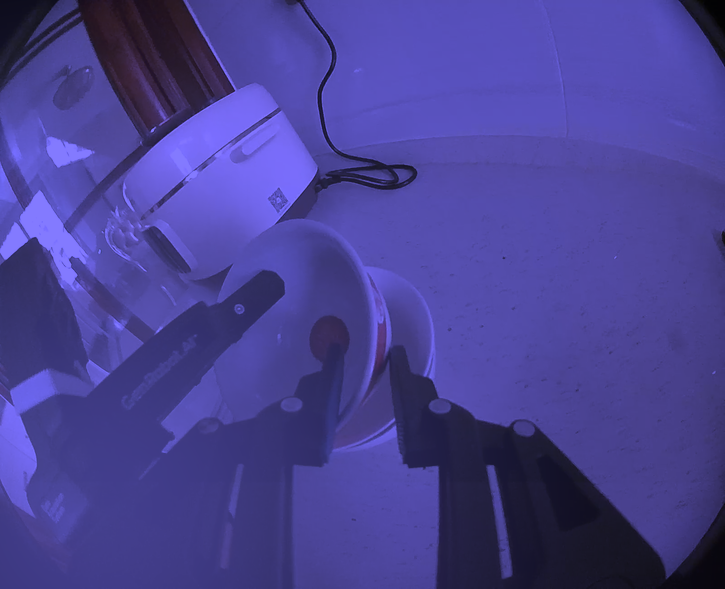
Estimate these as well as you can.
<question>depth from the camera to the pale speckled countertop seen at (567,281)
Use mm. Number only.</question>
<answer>180</answer>
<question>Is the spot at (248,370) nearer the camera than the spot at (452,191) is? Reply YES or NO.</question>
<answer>YES</answer>
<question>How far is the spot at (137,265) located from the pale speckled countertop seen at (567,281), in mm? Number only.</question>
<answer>714</answer>
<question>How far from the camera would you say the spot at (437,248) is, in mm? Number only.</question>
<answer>258</answer>
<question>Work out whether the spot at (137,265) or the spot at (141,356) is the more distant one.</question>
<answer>spot at (137,265)</answer>
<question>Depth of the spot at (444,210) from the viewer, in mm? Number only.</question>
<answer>291</answer>
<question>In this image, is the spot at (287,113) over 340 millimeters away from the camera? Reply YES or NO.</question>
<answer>YES</answer>
